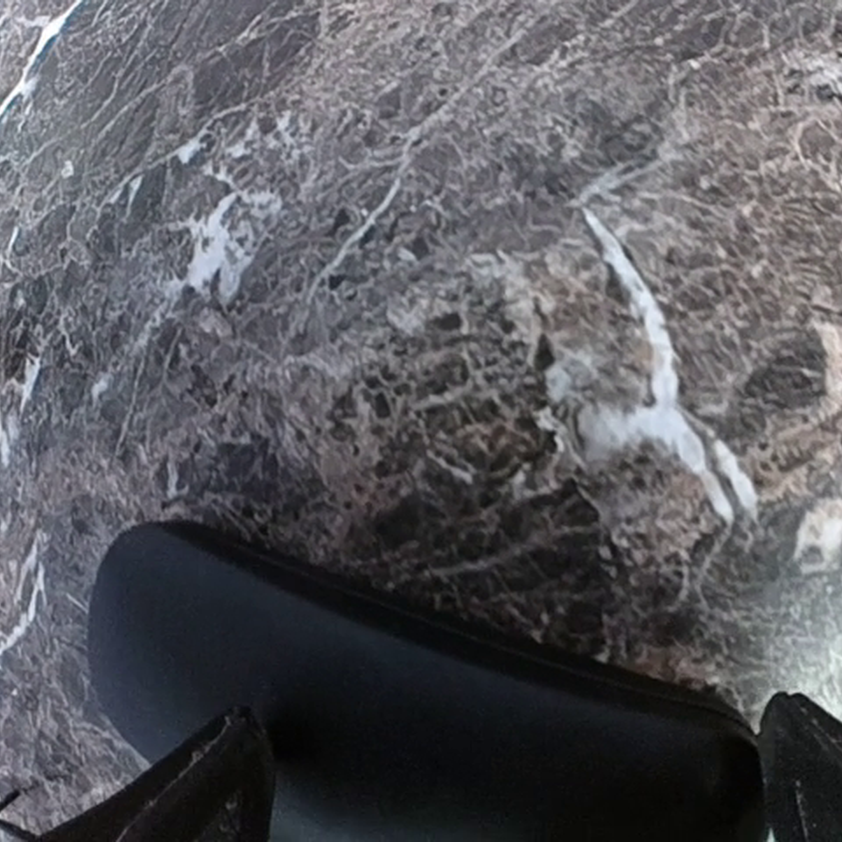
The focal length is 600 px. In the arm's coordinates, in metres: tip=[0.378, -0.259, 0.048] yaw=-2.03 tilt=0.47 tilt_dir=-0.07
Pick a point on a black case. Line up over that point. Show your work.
Black case: pixel (397, 685)
Going straight down, the gripper lands at: (518, 742)
Gap right in the image ≈ -0.021 m
Gap up in the image ≈ 0.009 m
Image right, in the arm's axes = (cos(yaw), sin(yaw)) = (cos(-2.03), sin(-2.03)) = (-0.443, -0.896)
Image up, in the arm's axes = (-sin(yaw), cos(yaw)) = (0.896, -0.443)
Move = gap right × image right + gap up × image up = -0.021 × (-0.443, -0.896) + 0.009 × (0.896, -0.443) = (0.017, 0.015) m
New position = tip + move = (0.378, -0.259) + (0.017, 0.015) = (0.395, -0.244) m
Distance to move = √(0.017² + 0.015²) = 0.023 m
Lined up already (within 0.02 m)? 0.023 ≥ 0.02, so no
